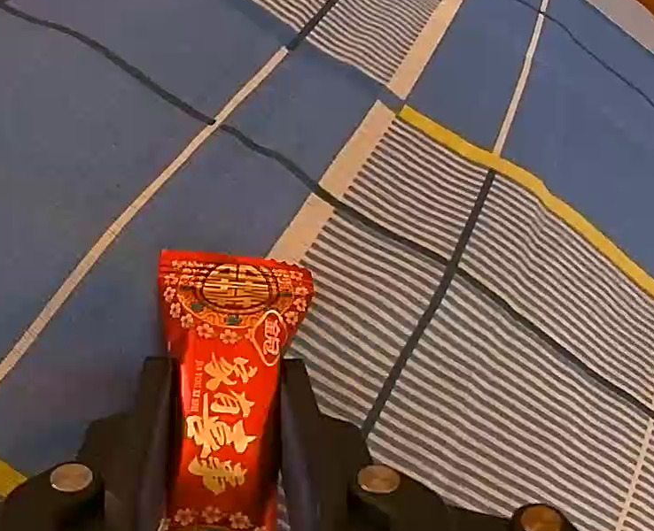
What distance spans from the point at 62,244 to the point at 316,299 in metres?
0.066

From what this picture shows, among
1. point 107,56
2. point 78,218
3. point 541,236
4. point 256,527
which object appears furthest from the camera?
point 541,236

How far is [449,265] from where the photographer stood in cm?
15.6

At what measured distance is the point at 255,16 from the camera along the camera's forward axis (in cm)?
17.4

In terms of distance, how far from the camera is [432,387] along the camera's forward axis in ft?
0.458

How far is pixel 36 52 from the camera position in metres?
0.143

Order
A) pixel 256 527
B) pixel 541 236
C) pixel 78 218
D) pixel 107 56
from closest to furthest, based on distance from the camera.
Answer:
pixel 256 527 → pixel 78 218 → pixel 107 56 → pixel 541 236

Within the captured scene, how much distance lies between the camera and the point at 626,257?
0.181 metres

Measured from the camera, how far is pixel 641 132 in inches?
8.53

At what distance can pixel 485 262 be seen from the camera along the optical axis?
161mm

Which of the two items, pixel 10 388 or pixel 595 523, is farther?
pixel 595 523

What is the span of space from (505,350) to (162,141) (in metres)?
0.114

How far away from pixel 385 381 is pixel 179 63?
0.367 ft

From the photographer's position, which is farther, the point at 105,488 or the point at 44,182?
the point at 44,182

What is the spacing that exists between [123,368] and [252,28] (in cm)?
12.0

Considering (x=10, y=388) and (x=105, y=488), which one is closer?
(x=105, y=488)

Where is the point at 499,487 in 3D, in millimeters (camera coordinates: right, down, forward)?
(48, 59, 134)

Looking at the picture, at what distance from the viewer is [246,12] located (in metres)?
0.174

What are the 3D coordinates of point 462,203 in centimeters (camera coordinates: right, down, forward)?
(4.3, -1.9, 16.7)

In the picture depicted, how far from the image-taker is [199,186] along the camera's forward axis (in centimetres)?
14.3

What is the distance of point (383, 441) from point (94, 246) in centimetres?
8.6

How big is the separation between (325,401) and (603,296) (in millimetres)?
106

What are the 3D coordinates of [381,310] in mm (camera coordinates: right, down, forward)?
(15, 12, 144)
